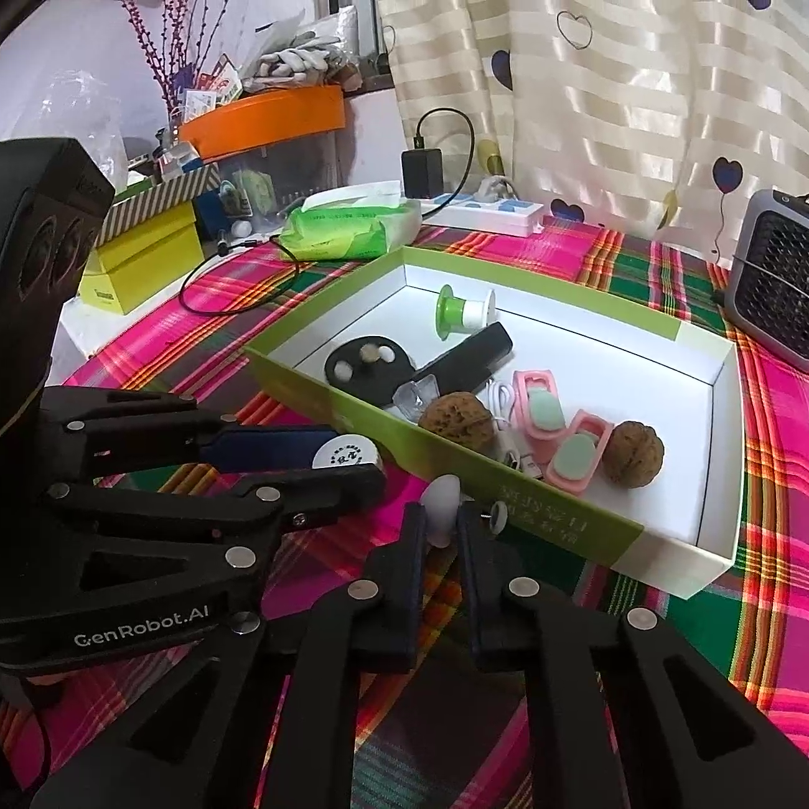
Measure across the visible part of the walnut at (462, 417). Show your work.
Physical size ≈ 2.9 cm
Endpoints: (430, 403), (494, 432)
Apparent size = √((494 - 430)² + (432 - 403)²) = 70 px
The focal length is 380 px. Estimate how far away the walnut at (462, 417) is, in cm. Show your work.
Depth = focal length · physical size / apparent size = 380 · 2.9 / 70 = 15.7 cm
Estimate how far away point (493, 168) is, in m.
0.434
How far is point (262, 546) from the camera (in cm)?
8.3
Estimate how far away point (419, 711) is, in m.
0.098
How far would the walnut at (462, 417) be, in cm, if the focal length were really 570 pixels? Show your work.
Depth = focal length · physical size / apparent size = 570 · 2.9 / 70 = 23.6 cm
